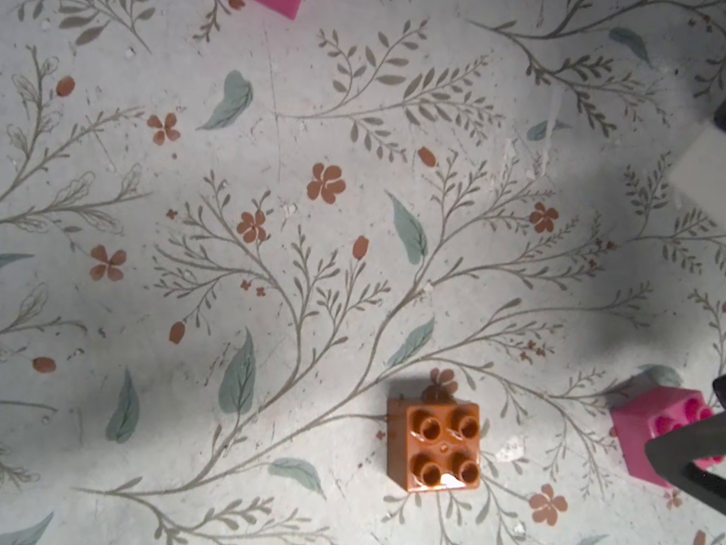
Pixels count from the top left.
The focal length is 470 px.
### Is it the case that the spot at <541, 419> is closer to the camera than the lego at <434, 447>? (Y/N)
N

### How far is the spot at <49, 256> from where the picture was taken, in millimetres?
159 mm

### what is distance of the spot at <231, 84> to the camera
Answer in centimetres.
19.0 cm

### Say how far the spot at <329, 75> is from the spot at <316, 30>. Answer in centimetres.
1.8 cm

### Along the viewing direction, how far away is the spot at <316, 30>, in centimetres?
20.5 cm

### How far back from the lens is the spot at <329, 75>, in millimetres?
206 mm

